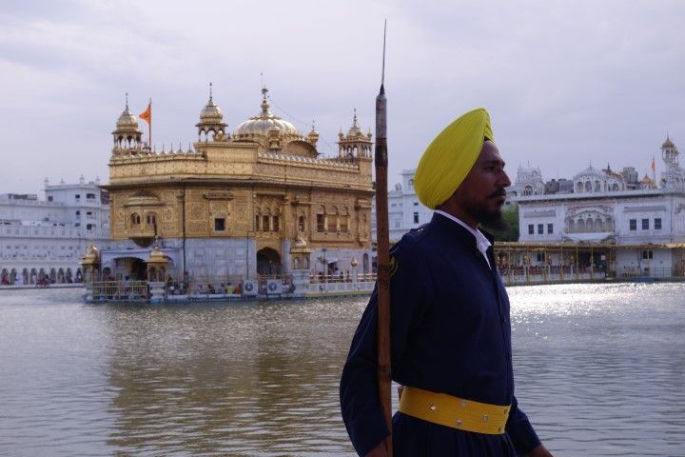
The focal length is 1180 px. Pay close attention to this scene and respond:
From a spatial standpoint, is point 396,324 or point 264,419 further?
point 264,419

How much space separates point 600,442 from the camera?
33.3 ft

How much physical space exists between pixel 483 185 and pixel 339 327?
23.1m

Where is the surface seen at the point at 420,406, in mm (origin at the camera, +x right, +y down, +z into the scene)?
(269, 614, 4090)

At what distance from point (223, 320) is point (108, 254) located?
2049 centimetres

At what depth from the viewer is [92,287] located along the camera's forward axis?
49.3m

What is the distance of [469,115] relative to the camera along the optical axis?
4.34 meters

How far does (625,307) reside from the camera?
121 ft

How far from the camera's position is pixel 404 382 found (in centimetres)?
416

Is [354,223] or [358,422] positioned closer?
[358,422]

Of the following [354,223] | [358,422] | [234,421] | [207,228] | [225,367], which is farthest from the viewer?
[354,223]

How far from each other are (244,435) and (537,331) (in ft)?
49.4

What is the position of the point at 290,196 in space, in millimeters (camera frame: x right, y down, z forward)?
(-2475, -1521, 56375)

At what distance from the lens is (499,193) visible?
4.29 metres

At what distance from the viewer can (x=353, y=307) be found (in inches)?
1508

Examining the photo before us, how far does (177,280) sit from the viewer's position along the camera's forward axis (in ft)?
167

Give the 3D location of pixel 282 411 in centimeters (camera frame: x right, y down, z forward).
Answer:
(-63, 192, 1236)

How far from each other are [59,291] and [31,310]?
2901 centimetres

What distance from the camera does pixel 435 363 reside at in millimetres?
4062

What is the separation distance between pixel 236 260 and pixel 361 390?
48.5m

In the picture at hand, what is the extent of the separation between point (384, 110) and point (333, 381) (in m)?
11.4

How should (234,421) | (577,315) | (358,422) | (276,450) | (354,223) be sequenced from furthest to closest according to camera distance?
(354,223) > (577,315) > (234,421) > (276,450) > (358,422)
